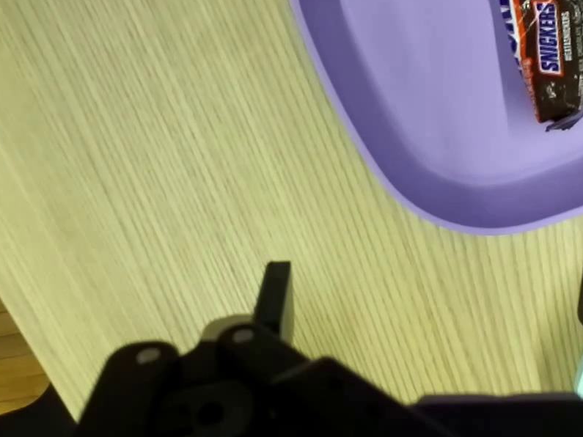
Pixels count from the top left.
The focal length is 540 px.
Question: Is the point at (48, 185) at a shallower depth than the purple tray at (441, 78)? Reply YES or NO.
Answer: NO

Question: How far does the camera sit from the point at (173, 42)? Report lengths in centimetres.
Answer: 27

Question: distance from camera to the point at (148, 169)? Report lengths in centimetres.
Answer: 30

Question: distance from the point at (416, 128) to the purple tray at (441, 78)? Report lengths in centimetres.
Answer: 3

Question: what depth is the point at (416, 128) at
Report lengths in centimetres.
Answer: 26

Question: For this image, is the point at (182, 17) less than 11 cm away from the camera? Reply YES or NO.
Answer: NO

